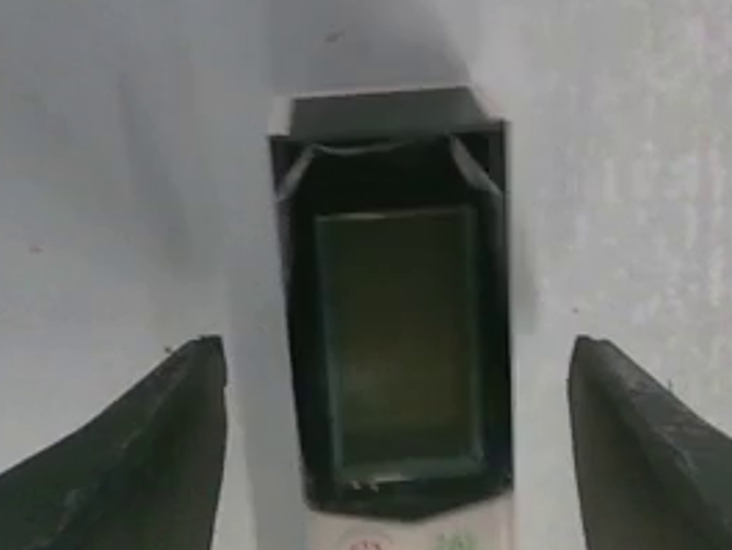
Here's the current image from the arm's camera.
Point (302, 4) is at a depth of 6 inches.
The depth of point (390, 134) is 5 inches.
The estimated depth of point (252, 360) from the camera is 7 inches.
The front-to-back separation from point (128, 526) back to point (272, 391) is 3 inches.
